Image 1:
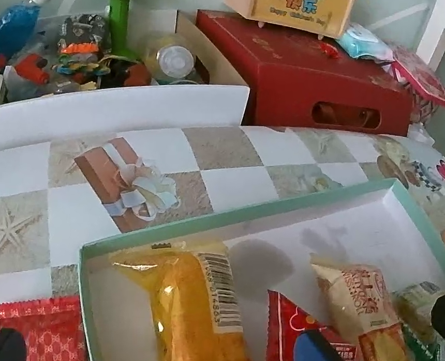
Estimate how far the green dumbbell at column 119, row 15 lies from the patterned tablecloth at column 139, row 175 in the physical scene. 34.8cm.
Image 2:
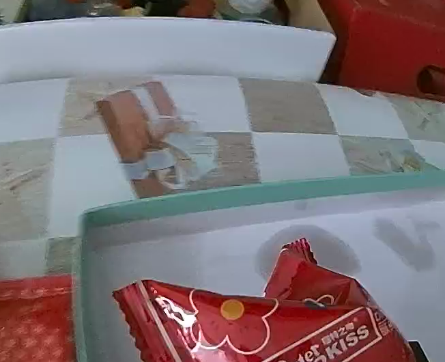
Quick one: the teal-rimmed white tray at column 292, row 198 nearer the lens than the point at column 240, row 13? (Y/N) Y.
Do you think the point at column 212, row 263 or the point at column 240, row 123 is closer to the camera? The point at column 212, row 263.
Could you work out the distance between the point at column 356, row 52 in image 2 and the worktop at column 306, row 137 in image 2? 15.2cm.
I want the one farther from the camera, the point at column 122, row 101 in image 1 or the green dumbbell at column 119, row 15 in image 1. The green dumbbell at column 119, row 15 in image 1.
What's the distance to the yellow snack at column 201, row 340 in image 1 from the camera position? 13.3cm.
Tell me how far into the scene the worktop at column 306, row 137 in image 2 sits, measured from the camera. 27.7cm.
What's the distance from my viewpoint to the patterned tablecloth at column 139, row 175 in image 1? 24.8cm.
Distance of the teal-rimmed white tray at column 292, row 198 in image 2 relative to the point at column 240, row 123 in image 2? 7.5cm.
